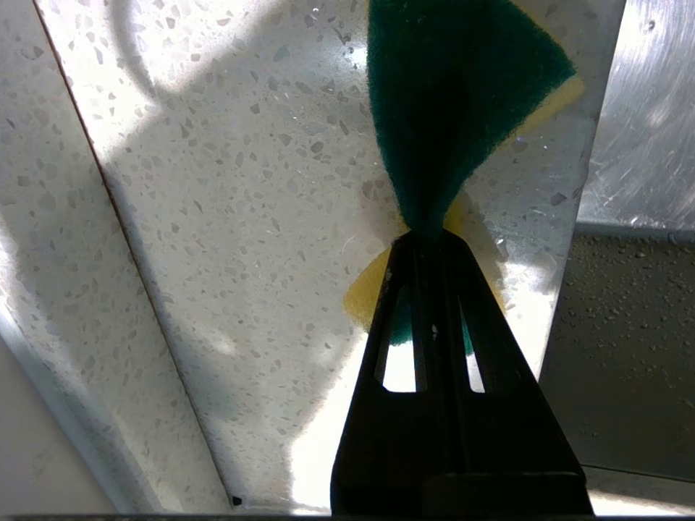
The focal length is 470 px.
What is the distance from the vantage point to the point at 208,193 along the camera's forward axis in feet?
0.52

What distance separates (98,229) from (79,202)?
12 millimetres

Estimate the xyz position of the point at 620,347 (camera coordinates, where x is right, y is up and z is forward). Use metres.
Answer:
(0.159, -0.051, 0.260)

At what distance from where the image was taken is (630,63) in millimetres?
284

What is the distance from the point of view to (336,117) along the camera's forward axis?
13.2 cm

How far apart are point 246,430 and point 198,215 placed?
121 mm

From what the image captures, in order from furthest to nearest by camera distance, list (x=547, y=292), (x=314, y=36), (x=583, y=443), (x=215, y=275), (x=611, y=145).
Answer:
(x=611, y=145), (x=583, y=443), (x=215, y=275), (x=547, y=292), (x=314, y=36)

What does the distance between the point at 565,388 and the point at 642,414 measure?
38 millimetres

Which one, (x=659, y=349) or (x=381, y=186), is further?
(x=659, y=349)

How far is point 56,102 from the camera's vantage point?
0.15m

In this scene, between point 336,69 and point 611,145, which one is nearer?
point 336,69

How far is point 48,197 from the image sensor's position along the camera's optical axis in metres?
0.15

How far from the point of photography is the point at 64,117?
0.15m

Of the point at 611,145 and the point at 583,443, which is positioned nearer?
the point at 583,443

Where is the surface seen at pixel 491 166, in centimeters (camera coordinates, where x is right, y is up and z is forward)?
(3.9, 2.5, 12.6)

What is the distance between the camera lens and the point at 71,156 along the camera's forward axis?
0.15 meters

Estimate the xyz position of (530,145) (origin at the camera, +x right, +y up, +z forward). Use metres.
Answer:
(0.048, 0.030, 0.120)

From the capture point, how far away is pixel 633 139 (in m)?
0.30

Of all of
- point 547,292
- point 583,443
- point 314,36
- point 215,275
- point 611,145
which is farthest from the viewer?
point 611,145

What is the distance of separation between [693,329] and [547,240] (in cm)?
20.3

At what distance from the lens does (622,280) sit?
0.30 m

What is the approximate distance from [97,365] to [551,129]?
0.17 m

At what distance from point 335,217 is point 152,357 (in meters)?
0.11
